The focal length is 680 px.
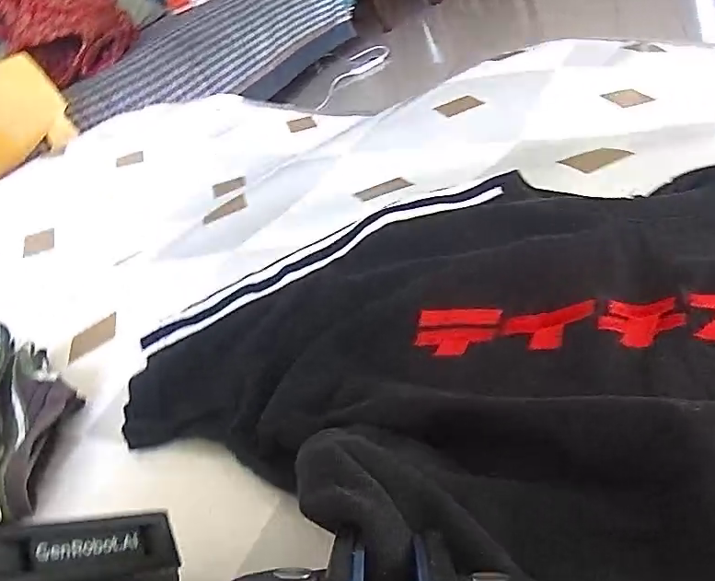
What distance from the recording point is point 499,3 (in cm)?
248.1

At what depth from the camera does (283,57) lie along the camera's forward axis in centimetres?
192.7

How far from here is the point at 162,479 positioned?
33.4 centimetres

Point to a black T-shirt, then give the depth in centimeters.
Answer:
(701,443), 22.4 centimeters

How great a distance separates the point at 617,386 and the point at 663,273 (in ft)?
0.252

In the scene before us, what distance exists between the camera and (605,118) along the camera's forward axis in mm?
563

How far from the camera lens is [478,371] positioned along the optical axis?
30.6 centimetres

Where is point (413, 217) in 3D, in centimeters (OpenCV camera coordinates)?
(3.5, -4.6, 42.7)

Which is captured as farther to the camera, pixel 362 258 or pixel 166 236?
pixel 166 236

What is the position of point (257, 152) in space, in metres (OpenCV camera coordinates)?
(-0.140, -0.196, 0.948)

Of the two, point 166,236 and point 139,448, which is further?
point 166,236

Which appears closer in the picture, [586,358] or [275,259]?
[586,358]

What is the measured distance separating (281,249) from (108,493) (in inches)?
8.74

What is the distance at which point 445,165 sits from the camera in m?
0.564

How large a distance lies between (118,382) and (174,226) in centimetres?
42.0

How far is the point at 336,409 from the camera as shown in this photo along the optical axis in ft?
1.017

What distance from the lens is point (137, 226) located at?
0.832m

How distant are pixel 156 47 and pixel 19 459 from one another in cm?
133.2
